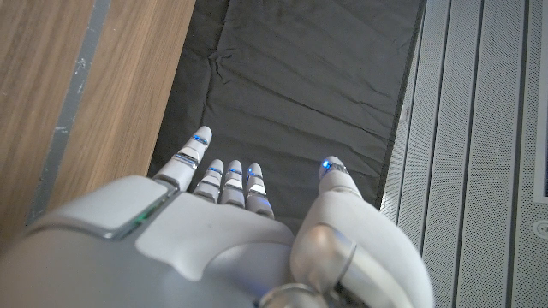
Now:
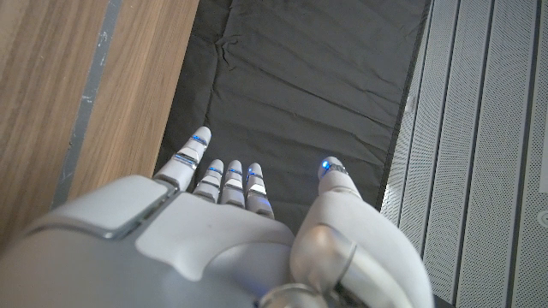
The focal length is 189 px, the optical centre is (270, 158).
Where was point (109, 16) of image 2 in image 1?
[88, 41]
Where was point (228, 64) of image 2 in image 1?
[221, 78]
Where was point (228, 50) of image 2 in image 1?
[221, 63]
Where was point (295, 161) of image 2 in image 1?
[290, 174]
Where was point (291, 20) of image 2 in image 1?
[285, 34]
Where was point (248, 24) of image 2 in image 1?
[242, 38]
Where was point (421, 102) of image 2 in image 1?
[415, 112]
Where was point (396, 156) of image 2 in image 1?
[392, 167]
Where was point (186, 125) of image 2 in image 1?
[177, 139]
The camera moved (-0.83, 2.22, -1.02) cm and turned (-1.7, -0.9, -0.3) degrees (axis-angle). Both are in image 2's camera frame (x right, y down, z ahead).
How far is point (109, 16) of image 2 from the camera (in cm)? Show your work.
Same point in image 1: (88, 41)
Lens distortion: small, but non-square pixels can throw off triangulation
Depth ≈ 19.1 cm
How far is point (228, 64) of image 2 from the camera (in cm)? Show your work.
Same point in image 1: (221, 78)
Lens distortion: small, but non-square pixels can throw off triangulation
Depth ≈ 56.2 cm
